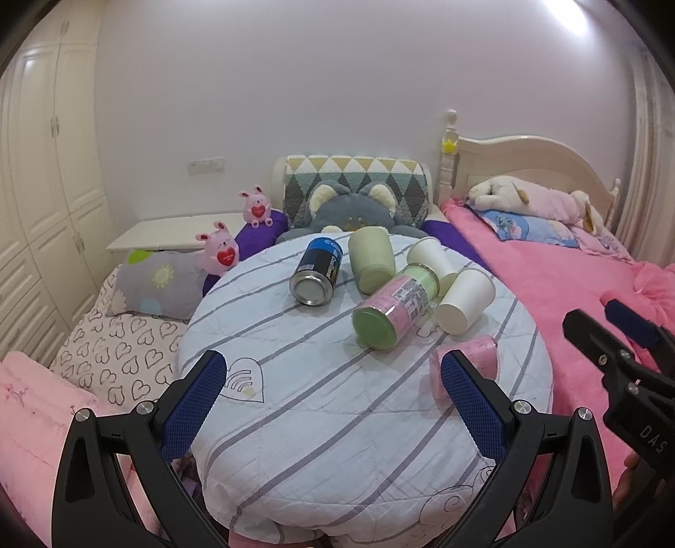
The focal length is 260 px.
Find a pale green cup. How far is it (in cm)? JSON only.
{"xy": [371, 253], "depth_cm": 39.6}
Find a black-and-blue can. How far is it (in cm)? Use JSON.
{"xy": [312, 282], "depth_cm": 35.5}
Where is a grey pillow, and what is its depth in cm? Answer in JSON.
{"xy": [155, 282], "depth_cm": 91.4}
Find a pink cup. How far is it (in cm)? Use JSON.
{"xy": [481, 350], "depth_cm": 22.5}
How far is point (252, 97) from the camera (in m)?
1.010
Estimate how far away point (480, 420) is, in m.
0.067
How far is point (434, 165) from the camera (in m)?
1.178
